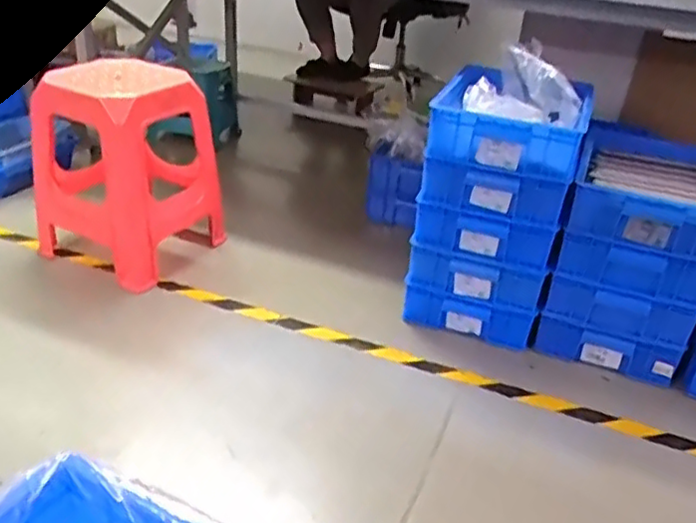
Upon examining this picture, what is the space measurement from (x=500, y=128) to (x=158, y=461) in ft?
2.856

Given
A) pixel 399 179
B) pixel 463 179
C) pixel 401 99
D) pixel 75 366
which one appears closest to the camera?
pixel 463 179

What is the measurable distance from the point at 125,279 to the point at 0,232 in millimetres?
442

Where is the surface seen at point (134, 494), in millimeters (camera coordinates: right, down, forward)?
(-182, 198, 555)

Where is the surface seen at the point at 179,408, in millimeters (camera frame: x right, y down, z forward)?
(-320, 280, 1247)

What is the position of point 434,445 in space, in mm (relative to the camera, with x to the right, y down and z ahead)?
(161, 343, 1221)

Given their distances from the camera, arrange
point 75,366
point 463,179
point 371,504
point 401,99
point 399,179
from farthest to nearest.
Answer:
point 401,99, point 399,179, point 75,366, point 463,179, point 371,504

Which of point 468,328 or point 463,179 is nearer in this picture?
point 463,179

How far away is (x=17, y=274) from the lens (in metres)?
1.575

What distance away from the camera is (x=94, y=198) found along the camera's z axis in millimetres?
1479

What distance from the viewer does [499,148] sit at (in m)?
1.202

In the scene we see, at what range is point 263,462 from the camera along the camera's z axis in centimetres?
112.4

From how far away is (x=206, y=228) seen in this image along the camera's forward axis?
1690mm

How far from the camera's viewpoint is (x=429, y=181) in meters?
1.313

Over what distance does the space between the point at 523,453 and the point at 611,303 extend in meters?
0.357

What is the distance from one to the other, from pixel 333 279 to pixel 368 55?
1.112 meters

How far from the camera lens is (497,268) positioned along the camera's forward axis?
133.3cm

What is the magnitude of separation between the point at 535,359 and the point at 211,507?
0.731 meters

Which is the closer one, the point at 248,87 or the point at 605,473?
the point at 605,473

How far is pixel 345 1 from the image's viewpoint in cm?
218.6

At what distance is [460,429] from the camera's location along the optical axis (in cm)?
125.6

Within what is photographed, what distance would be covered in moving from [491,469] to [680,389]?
0.464m

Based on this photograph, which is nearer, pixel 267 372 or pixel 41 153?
pixel 267 372
